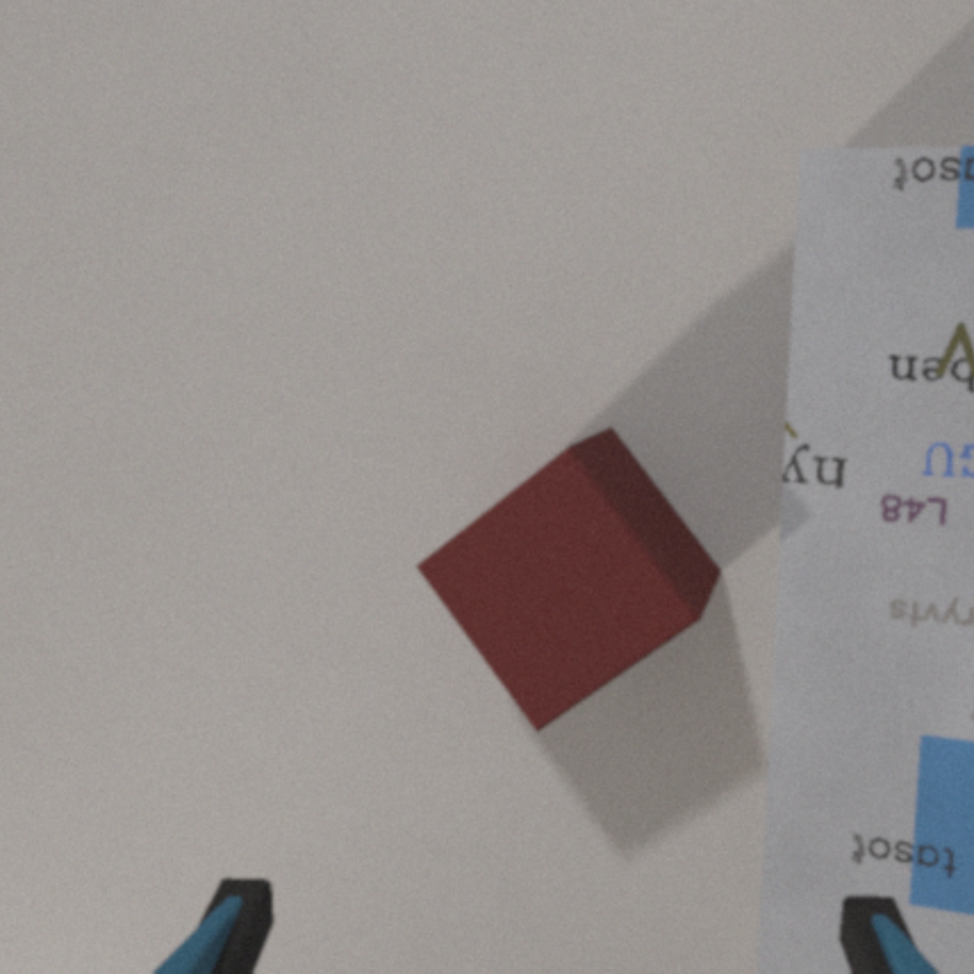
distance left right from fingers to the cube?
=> 0.1in to the right
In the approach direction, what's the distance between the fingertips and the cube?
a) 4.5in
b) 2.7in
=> b)
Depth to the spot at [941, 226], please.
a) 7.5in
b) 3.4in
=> a)
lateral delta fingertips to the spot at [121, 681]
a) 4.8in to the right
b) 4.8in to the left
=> b)
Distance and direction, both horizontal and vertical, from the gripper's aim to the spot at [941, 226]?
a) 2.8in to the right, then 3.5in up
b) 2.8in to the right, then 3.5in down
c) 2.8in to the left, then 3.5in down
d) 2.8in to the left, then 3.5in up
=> a)
